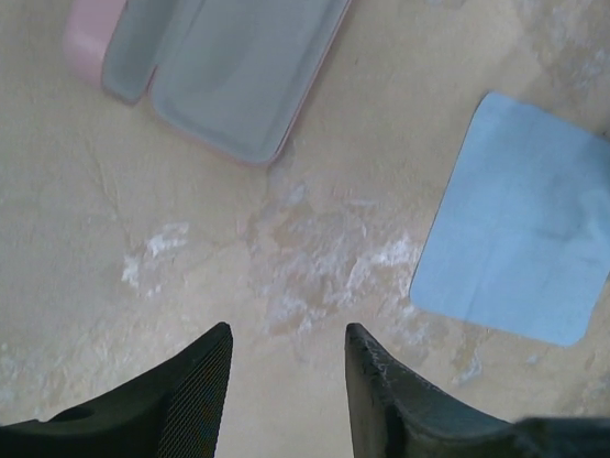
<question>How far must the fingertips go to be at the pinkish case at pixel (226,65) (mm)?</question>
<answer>roughly 147 millimeters</answer>
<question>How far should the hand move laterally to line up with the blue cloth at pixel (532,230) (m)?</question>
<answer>For the blue cloth at pixel (532,230): 0.151 meters right.</answer>
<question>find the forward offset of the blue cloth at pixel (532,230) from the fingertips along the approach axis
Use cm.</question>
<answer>11.7 centimeters or so.</answer>
